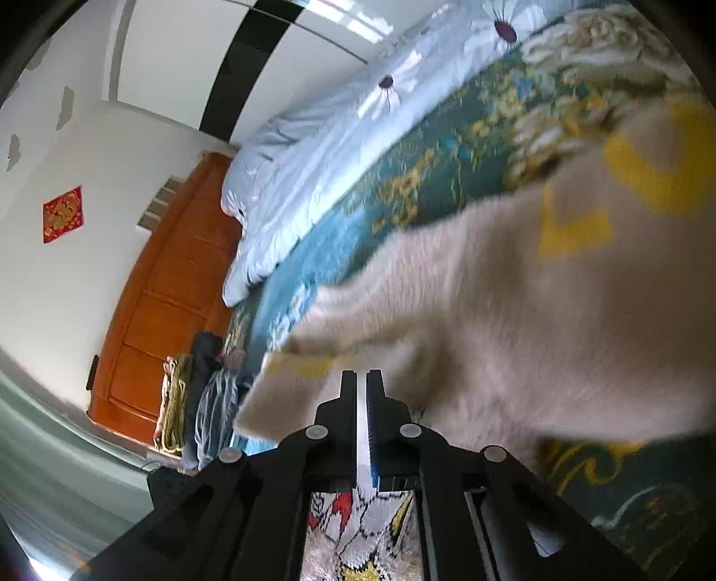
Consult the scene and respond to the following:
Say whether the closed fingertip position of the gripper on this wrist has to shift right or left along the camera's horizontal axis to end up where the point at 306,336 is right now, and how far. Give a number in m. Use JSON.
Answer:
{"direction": "left", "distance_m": 0.058}

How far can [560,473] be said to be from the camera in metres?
0.078

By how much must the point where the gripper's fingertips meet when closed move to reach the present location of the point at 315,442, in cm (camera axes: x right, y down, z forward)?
(-1.4, 0.6, -5.2)

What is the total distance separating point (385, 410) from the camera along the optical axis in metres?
0.096

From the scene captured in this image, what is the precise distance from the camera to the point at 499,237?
13.1 cm

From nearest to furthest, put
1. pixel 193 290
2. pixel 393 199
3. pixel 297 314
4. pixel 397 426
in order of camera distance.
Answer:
pixel 397 426
pixel 393 199
pixel 297 314
pixel 193 290

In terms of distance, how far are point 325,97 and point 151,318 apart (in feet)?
3.933

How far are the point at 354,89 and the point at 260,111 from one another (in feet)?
3.203

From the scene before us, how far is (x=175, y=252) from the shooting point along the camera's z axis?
1.133 m

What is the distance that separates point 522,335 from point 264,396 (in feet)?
0.885

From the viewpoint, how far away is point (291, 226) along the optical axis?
0.616 m

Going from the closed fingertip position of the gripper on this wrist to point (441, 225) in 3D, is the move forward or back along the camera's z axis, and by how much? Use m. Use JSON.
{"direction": "forward", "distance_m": 0.055}

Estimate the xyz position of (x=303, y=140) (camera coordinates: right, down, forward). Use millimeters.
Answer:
(-170, -541, 760)

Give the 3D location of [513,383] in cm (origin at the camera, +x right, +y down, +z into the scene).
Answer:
(6.8, 3.3, 10.0)

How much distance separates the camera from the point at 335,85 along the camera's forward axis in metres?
0.838

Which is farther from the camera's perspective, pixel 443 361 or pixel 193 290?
pixel 193 290

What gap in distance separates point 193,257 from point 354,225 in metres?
1.131

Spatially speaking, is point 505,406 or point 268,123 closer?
point 505,406

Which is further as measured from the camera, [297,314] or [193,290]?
[193,290]

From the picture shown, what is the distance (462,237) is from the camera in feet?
0.513

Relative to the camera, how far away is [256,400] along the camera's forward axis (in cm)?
29.1

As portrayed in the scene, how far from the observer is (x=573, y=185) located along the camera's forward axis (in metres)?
0.082

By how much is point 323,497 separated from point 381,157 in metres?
0.463

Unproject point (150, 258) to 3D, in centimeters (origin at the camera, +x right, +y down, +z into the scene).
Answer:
(-101.5, -23.8, 106.1)

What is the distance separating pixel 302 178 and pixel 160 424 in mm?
752

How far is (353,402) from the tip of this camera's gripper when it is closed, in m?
0.027

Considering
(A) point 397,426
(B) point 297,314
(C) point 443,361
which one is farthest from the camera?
(B) point 297,314
